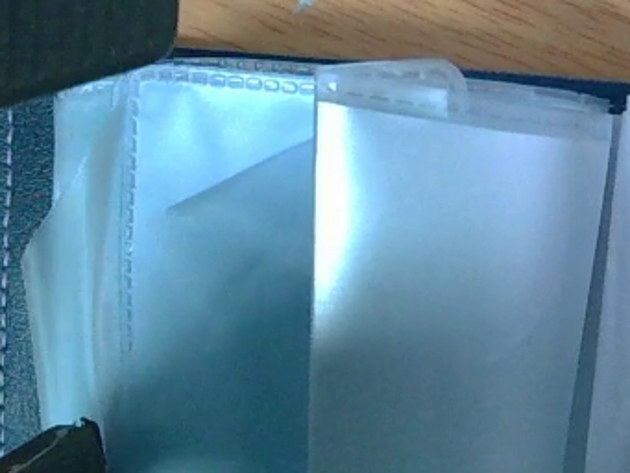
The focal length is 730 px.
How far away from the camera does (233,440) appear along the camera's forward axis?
0.330 feet

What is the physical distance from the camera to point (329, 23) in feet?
0.321

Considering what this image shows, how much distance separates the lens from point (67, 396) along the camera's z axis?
10.8 cm

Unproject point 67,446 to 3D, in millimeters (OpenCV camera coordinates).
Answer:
(-29, 25, 91)

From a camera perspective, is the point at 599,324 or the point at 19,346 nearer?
the point at 599,324

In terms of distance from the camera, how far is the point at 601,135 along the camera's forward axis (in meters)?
0.085

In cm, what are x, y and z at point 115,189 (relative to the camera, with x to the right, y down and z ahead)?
(-2.7, -0.6, 10.1)

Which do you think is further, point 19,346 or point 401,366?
point 19,346

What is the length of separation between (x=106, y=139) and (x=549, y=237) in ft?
0.197

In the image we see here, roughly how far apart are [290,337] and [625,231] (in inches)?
1.75

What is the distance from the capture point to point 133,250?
3.98 inches

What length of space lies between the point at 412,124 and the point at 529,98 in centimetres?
1.5

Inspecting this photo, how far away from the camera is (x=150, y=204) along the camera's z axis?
0.100 m

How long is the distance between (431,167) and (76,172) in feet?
0.164

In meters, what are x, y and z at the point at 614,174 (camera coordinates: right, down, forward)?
(0.037, -0.008, 0.085)

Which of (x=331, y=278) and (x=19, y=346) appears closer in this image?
(x=331, y=278)

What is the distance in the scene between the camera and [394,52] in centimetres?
9.7

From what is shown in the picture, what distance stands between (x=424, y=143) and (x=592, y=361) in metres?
0.035

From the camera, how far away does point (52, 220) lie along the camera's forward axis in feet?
0.347

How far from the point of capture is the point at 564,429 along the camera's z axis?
9.0 cm
